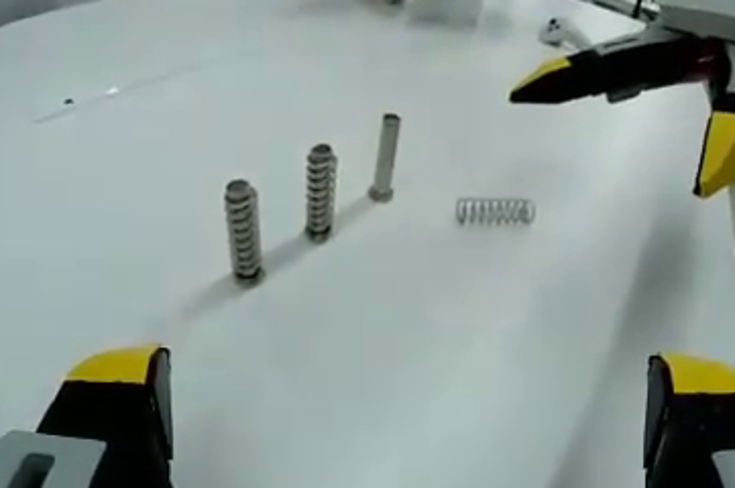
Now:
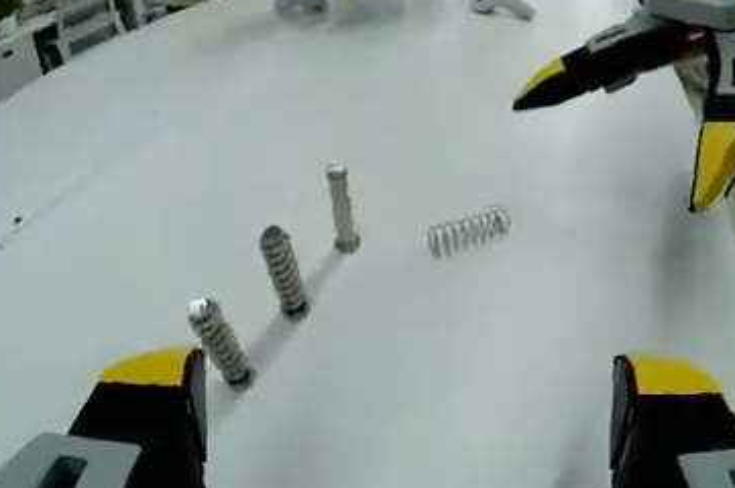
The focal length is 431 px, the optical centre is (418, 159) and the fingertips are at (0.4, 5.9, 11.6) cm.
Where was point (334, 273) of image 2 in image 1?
[363, 215]
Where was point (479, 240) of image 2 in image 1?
[503, 223]
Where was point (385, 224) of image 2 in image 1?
[420, 188]
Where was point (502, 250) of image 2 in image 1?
[523, 237]
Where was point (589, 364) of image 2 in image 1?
[592, 364]
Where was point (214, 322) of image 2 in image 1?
[248, 205]
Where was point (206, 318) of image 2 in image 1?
[242, 198]
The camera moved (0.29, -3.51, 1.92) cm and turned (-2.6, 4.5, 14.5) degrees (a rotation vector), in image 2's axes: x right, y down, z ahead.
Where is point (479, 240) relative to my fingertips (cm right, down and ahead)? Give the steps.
In image 1: (503, 223)
Lens distortion: small
Corrected for the turn = (503, 223) rotated by (2.6, -4.5, -14.5) degrees = (479, 184)
Shift in y = 184 - 240 = -56 px
Pixels from centre = 184 - 159 = 25 px
Depth = (focal length * move down - pixels from centre * move ahead) / shift = (431 * (-3.51) - 25 * 1.92) / (-56) = (-1512.81 - 48) / (-56) = -1560.81 / (-56) = 27.9 cm
Right of the camera ~ 4.1 cm
Down from the camera ~ 5.4 cm
Offset = (right, down, depth) - fingertips = (4.1, 5.4, 27.9) - (0.4, 5.9, 11.6) = (3.7, -0.5, 16.3) cm
Between the fingers? no
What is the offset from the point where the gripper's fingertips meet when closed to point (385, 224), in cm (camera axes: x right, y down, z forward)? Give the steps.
In image 1: (420, 188)
Lens distortion: small
Corrected for the turn = (420, 188) rotated by (2.6, -4.5, -14.5) degrees = (391, 171)
Shift in y = 171 - 224 = -53 px
Pixels from centre = 171 - 159 = 12 px
Depth = (focal length * move down - pixels from centre * move ahead) / shift = (431 * (-3.51) - 12 * 1.92) / (-53) = (-1512.81 - 23.04) / (-53) = -1535.85 / (-53) = 29.0 cm
Right of the camera = (x - centre x) * depth / focal length = (385 - 418) * 29.0 / 431 = -2.2 cm
Down from the camera = (y - centre y) * depth / focal length = (224 - 159) * 29.0 / 431 = 4.4 cm
Offset = (right, down, depth) - fingertips = (-2.2, 4.4, 29.0) - (0.4, 5.9, 11.6) = (-2.6, -1.5, 17.4) cm
Between the fingers? no
